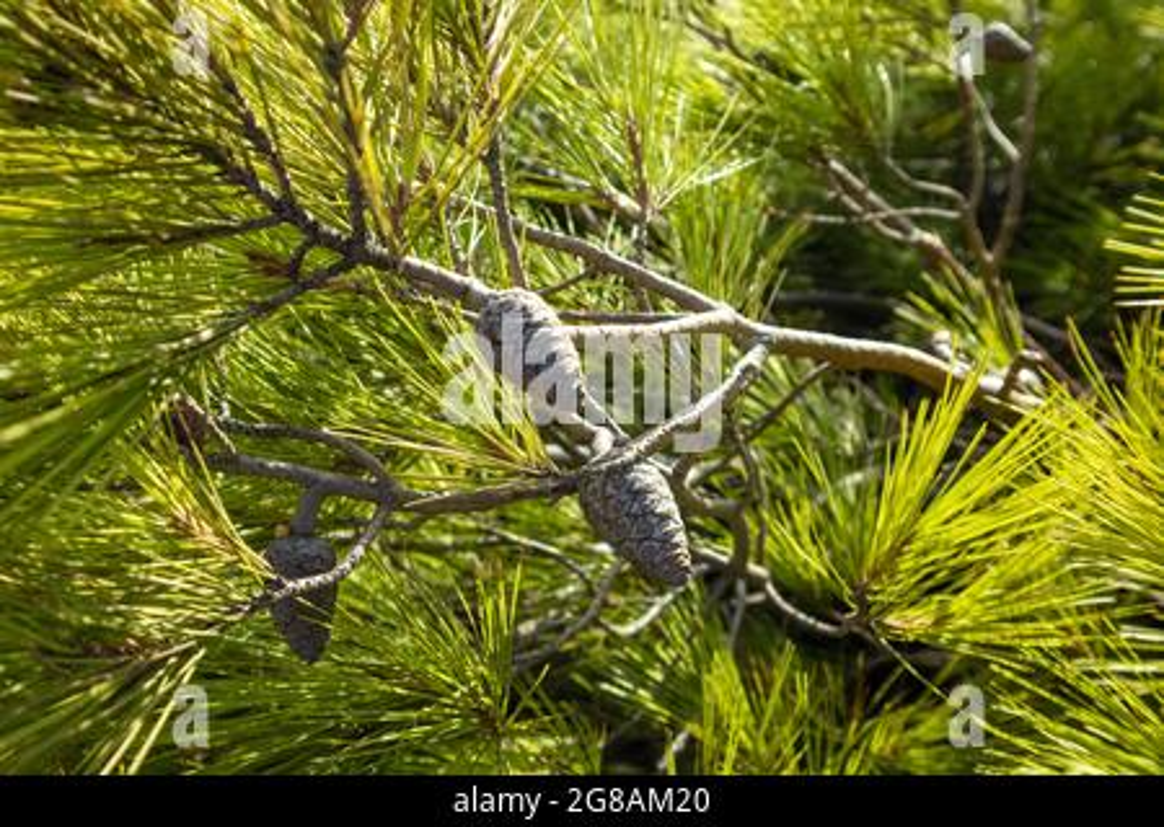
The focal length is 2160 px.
Which one is more distant from the lens: the spot at [611, 78] or the spot at [453, 40]?
That's the spot at [611, 78].

distance camera the pine cone seen at [640, 520]
Looks like 115.1cm.

What's the distance to the spot at [296, 73] from the camera position?
Close to 111.8cm.

Any idea how far the pine cone seen at [640, 520] is from the spot at [453, 40]?
Looks like 31.4cm.

